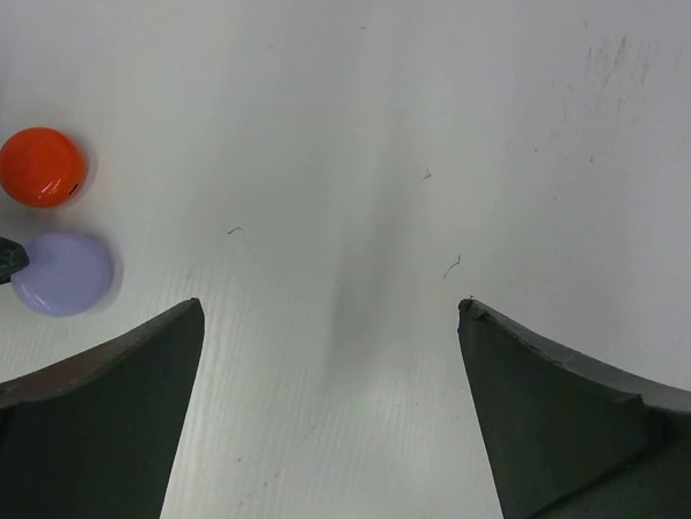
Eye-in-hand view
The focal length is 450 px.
Query: In the actual world, the orange case at (41,167) is how far from the spot at pixel (314,160)? A rough figure will do.
Result: about 162 mm
Query: In the actual world, the spot at pixel (596,170) is how far from the spot at pixel (28,148)? A rough figure will do.
Result: about 347 mm
Query: In the actual world, the spot at pixel (39,180) is how far from the spot at pixel (462,479)? A rough figure will do.
Result: about 304 mm
Query: In the actual world, the spot at pixel (27,211) is how far from the spot at pixel (414,355)? A rough figure will do.
Result: about 257 mm
Query: What's the range from the camera to the orange case at (41,167)? A rough figure will do.
Result: about 260 mm
